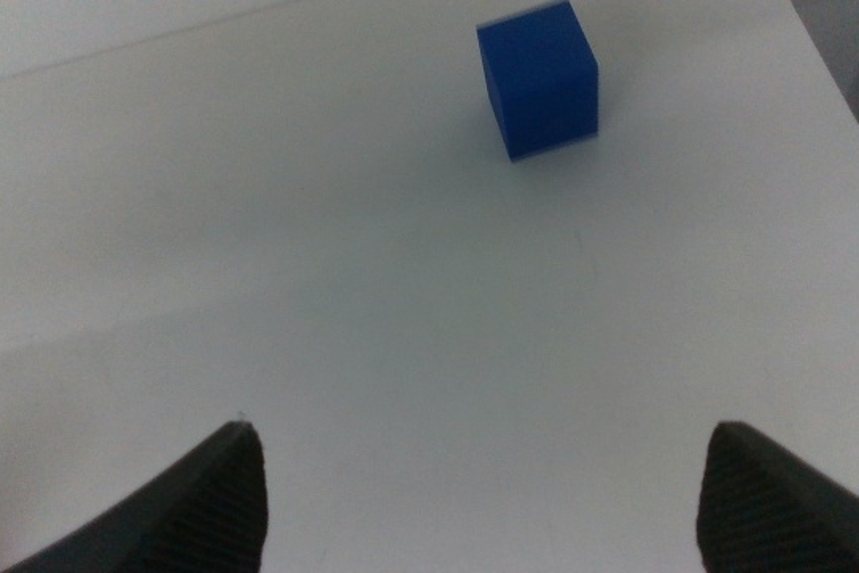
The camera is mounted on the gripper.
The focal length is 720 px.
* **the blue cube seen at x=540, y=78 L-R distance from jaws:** right: 4.0 centimetres
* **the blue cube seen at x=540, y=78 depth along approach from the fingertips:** 27.1 centimetres
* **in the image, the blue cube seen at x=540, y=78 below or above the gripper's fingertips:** above
